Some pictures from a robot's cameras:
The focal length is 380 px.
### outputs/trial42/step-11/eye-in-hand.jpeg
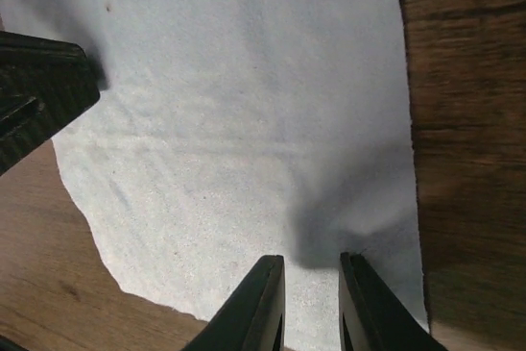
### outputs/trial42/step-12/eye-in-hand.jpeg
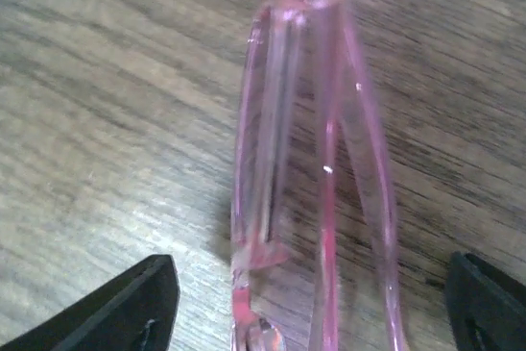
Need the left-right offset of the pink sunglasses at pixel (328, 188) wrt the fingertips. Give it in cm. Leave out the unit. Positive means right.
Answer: +0.5
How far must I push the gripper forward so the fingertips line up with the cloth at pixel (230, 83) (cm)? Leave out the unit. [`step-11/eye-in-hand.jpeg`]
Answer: 1.6
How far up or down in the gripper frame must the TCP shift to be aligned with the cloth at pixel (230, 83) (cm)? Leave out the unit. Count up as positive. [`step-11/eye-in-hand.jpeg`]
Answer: +4.6
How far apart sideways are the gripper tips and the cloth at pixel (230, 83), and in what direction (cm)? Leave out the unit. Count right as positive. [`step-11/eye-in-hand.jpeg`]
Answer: -2.0
